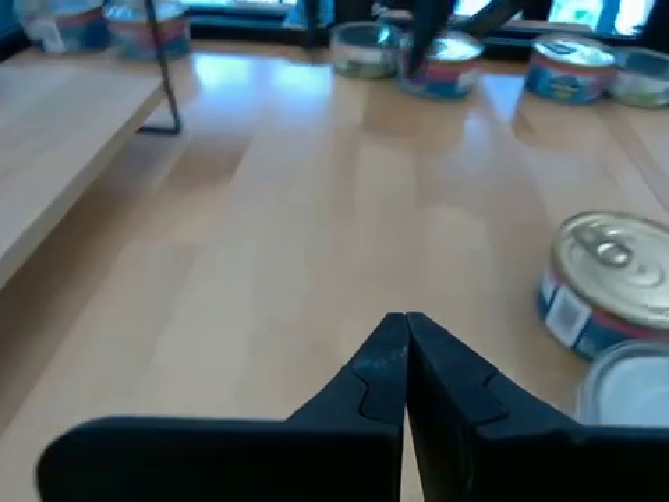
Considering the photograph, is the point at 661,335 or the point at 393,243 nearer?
the point at 661,335

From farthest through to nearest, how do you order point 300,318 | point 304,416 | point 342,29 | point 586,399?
point 342,29 > point 300,318 > point 586,399 > point 304,416

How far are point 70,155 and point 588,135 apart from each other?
0.415 m

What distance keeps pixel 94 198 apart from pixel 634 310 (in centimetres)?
33.6

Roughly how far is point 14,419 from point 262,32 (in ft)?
1.578

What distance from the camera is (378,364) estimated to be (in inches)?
2.95

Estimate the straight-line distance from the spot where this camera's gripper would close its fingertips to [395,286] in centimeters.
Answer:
15.8

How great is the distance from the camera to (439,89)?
0.437 metres

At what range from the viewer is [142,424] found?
3.6 cm

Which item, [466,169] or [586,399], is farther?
[466,169]

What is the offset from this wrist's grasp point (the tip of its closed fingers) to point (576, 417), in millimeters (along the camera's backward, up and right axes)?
(-78, -51, 88)

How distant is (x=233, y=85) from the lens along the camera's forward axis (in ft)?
1.510

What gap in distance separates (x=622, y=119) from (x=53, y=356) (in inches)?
19.74

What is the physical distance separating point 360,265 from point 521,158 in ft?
0.628

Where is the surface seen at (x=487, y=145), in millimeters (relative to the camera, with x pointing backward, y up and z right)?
(-384, 91, 132)

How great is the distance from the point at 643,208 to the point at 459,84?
0.204 metres

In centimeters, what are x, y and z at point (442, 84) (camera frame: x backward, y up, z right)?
(-43.4, 16.2, 10.5)

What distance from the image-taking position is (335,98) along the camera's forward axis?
1.460 ft

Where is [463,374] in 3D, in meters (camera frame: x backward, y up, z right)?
(-0.071, -0.020, 0.021)

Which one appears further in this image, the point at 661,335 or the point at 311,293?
the point at 311,293

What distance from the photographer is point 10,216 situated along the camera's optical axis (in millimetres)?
238

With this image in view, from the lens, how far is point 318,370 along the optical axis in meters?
0.224

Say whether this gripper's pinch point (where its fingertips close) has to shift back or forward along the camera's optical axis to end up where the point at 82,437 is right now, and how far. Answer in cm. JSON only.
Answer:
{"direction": "back", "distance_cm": 7.3}

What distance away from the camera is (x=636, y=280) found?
0.713 feet

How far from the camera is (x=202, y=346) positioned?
0.234 metres

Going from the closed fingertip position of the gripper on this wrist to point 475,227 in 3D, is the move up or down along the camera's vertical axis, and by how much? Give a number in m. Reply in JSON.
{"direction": "up", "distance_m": 0.036}

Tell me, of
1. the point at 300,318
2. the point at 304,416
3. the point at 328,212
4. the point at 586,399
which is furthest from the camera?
the point at 328,212
